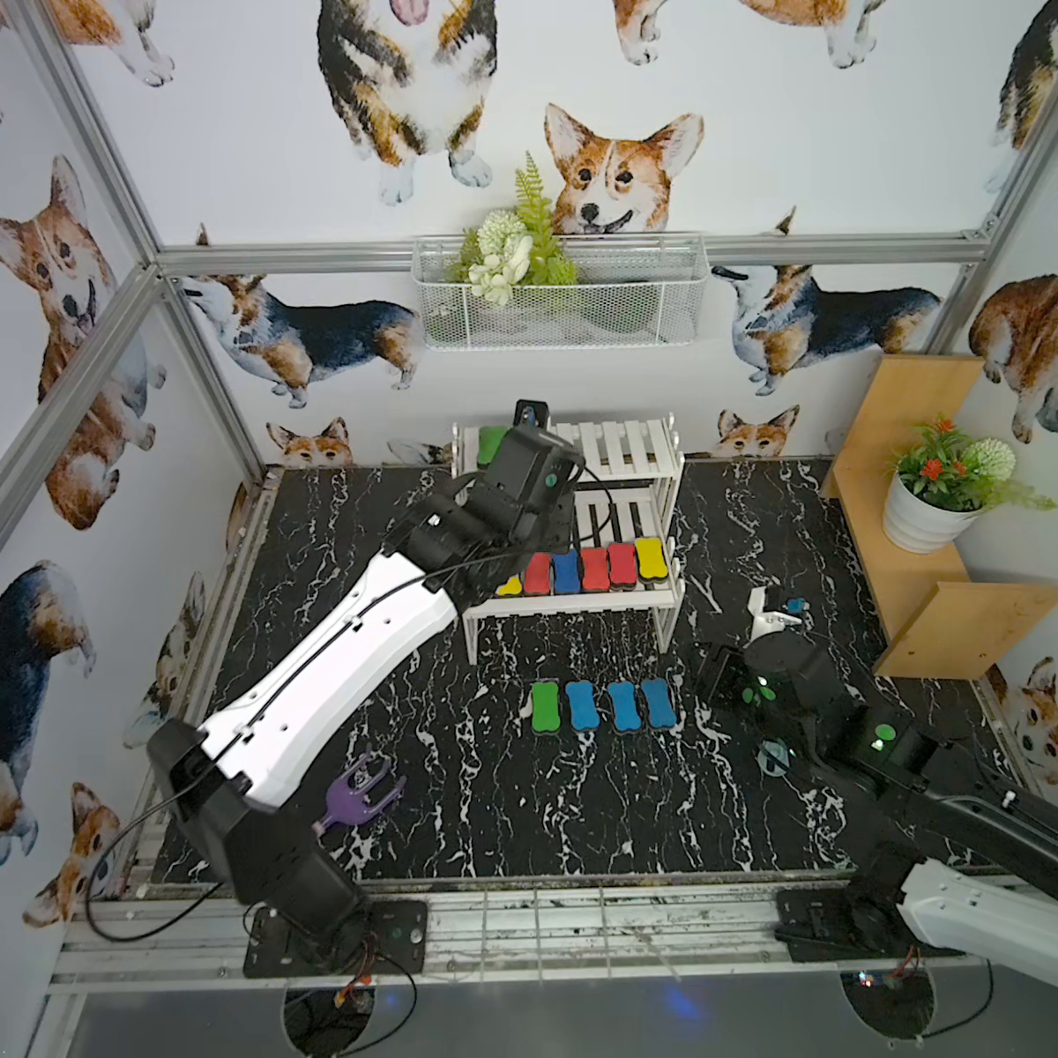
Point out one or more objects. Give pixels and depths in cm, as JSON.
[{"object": "artificial fern and flowers", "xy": [504, 253], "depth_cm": 80.7}]
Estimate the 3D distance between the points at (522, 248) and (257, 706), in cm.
60.0
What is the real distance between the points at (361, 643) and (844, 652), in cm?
79.7
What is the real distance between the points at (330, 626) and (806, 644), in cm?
40.9
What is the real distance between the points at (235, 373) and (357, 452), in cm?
25.0
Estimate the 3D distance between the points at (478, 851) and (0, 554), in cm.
60.7
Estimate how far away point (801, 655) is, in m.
0.584
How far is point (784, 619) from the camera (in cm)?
69.8
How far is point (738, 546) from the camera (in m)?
1.121
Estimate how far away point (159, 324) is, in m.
0.990
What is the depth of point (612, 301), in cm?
87.4
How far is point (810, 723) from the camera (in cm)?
57.5
